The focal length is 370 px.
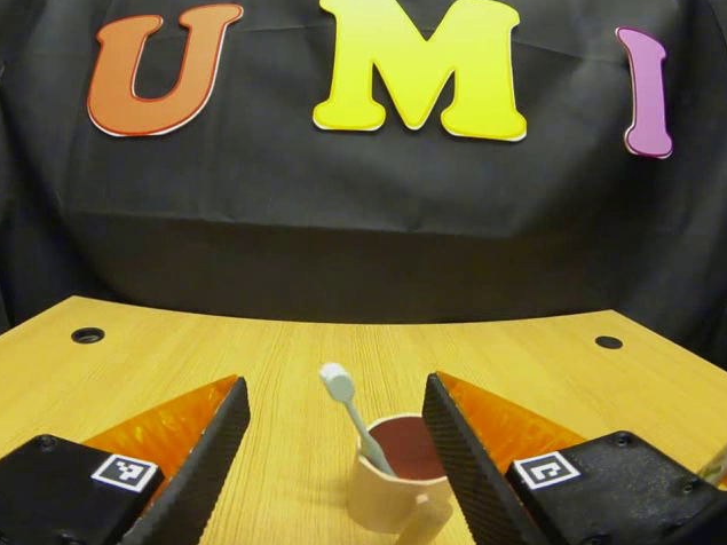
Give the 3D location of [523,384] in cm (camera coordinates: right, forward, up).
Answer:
(19.4, 39.6, -15.7)

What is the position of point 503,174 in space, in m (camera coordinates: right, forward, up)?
(0.214, 0.507, 0.163)

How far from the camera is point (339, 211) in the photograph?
50.5cm

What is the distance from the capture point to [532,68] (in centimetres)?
46.7

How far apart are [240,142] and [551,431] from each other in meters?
0.523

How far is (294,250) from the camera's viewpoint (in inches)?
20.31

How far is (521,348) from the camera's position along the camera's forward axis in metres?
0.485

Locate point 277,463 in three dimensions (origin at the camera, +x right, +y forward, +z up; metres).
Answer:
(-0.069, 0.268, -0.187)

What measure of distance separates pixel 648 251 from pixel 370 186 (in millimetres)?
564

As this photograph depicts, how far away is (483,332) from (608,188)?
1.174 ft

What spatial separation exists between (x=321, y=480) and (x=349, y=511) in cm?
4.6

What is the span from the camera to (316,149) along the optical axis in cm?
48.7

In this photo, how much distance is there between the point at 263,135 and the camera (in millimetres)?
477

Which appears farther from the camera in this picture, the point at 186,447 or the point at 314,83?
the point at 314,83

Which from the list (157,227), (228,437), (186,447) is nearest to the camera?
(186,447)

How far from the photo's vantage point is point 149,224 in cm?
48.8

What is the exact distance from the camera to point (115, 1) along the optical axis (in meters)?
0.377

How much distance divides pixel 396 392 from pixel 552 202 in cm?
40.3

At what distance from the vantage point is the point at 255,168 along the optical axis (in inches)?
19.13

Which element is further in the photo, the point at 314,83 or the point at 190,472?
the point at 314,83

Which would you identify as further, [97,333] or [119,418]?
[97,333]

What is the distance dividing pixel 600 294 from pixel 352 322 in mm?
460

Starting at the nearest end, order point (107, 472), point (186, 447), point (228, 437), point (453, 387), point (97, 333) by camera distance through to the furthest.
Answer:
point (107, 472) < point (186, 447) < point (228, 437) < point (453, 387) < point (97, 333)
